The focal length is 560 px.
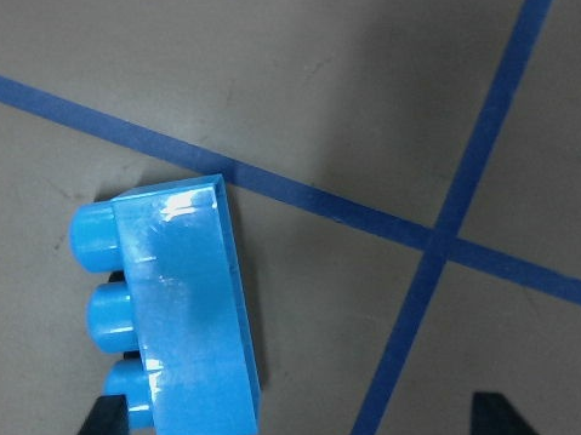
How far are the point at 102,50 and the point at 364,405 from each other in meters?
0.180

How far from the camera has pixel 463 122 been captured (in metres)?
0.223

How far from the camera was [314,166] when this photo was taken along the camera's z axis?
0.735 ft

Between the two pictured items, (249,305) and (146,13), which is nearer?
(146,13)

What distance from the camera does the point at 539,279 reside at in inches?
9.24

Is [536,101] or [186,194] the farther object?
[536,101]

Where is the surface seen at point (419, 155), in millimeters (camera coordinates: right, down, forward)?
(51, -24, 224)

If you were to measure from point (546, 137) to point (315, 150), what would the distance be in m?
0.090

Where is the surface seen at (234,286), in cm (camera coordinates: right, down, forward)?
(-2.0, 2.5, 20.6)

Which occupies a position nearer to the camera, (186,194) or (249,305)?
(186,194)

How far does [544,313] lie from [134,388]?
167mm

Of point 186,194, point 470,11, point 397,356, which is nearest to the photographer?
point 186,194

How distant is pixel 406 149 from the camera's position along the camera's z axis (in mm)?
224

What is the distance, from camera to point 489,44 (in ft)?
0.715

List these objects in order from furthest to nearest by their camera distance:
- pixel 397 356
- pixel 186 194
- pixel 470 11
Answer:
1. pixel 397 356
2. pixel 470 11
3. pixel 186 194

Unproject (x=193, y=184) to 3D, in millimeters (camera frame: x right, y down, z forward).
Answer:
(-34, -11, 194)

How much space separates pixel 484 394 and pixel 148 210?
119 mm

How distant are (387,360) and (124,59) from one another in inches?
6.38

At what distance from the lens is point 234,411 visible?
0.681 feet

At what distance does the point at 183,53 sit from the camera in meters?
0.214

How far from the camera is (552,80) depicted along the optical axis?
221mm

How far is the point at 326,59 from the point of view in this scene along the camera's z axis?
0.217m

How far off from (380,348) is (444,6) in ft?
0.454
